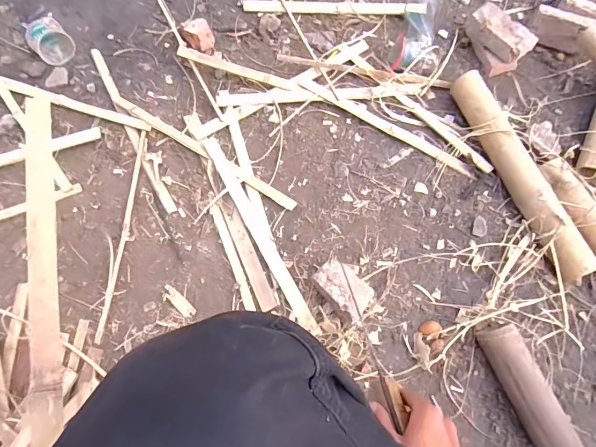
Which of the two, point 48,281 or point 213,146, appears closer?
point 48,281

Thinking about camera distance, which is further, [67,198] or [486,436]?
[67,198]

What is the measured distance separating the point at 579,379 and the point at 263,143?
873 millimetres

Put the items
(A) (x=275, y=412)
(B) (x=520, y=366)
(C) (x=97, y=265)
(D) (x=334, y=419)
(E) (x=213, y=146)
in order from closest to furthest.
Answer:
1. (A) (x=275, y=412)
2. (D) (x=334, y=419)
3. (B) (x=520, y=366)
4. (C) (x=97, y=265)
5. (E) (x=213, y=146)

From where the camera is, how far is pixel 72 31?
112.9cm

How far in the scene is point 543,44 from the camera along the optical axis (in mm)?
1098

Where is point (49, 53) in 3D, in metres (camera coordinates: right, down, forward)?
(-0.700, -0.479, 1.082)

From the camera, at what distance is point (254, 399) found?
14.8 cm

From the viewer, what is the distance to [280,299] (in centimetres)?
86.2

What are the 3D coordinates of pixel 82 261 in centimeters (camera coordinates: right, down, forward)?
(-49.6, 8.8, 88.7)

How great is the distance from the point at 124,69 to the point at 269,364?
3.774 feet

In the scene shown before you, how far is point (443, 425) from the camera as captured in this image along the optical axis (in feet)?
1.303

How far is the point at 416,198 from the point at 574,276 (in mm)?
370

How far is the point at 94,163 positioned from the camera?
96.8cm

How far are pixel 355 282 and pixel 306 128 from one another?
0.442m

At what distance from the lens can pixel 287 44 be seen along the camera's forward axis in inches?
43.45

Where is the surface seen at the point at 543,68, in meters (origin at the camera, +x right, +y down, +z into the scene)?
(0.683, -0.431, 1.085)

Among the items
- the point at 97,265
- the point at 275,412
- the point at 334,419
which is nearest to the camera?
the point at 275,412

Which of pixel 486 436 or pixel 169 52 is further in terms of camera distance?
pixel 169 52

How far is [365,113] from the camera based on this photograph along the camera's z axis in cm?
101.1

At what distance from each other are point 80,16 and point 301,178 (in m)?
0.867

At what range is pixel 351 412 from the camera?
0.189 meters

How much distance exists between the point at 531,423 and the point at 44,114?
52.11 inches
